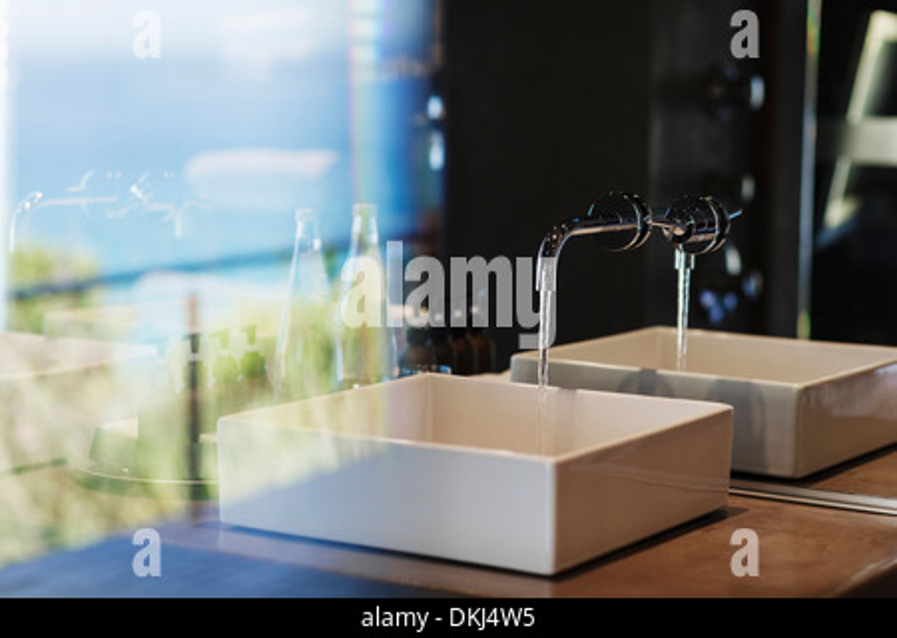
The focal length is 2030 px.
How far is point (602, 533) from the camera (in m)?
2.065
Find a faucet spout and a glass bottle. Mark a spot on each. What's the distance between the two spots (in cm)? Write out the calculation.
Faucet spout: pixel (600, 224), depth ≈ 234.7 cm
Glass bottle: pixel (303, 319), depth ≈ 248.7 cm
Gap across the image ≈ 37.1 cm
Depth gap = 248.7 - 234.7 = 14.0 cm
Distance = √(gap across the image² + depth gap²) = √(37.1² + 14.0²) = 39.7 cm
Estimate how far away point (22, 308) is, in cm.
267.0
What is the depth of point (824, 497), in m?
2.307
